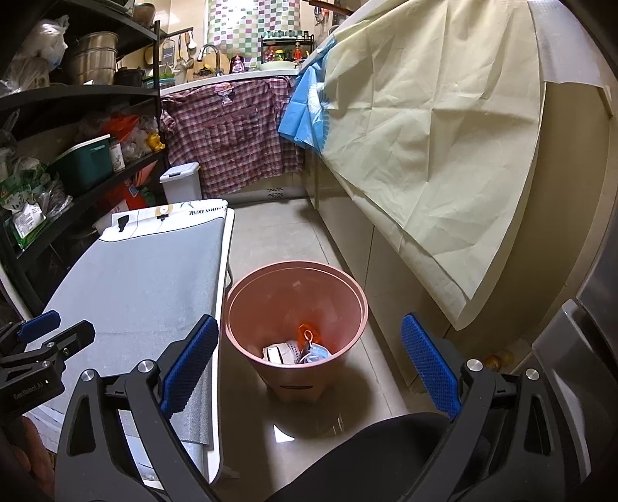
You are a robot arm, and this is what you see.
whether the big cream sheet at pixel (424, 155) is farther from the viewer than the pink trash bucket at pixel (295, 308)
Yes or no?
No
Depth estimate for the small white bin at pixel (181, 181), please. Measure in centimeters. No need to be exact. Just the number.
104
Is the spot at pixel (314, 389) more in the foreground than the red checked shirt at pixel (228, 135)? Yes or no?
Yes
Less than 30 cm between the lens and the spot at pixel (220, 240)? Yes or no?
No
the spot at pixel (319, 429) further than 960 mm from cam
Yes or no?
No
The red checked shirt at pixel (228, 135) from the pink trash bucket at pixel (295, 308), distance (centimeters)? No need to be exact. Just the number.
108
